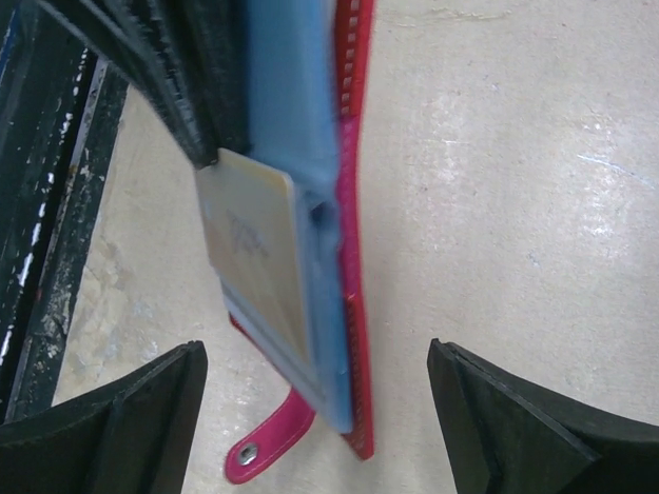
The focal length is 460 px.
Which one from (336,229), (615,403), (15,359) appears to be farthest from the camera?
(15,359)

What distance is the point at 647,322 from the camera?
198 millimetres

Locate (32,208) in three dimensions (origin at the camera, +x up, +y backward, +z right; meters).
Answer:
(0.023, -0.271, -0.179)

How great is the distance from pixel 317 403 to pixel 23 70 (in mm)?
302

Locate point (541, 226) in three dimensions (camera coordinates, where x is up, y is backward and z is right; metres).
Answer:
(0.009, -0.215, 0.099)

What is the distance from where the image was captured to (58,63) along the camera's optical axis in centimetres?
29.1

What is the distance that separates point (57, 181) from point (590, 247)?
0.295 meters

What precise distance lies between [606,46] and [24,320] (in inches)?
13.67

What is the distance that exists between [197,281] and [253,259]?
0.121 meters

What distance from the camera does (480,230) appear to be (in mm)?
221

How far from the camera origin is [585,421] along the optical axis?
0.248 feet

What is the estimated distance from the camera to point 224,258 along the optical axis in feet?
0.510

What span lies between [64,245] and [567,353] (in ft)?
0.900

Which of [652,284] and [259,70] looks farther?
[652,284]

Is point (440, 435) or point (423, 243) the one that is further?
point (423, 243)

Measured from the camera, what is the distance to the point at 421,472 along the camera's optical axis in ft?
0.664

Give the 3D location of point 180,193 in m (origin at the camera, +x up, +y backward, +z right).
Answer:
(0.030, -0.257, -0.084)

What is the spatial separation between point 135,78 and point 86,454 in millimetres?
108

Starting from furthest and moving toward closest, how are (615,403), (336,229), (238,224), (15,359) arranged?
(15,359) > (615,403) > (238,224) > (336,229)

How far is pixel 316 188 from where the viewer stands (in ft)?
0.342

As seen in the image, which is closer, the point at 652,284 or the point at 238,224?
the point at 238,224

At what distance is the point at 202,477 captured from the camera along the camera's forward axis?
0.220 meters

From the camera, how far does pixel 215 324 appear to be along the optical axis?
0.775 ft
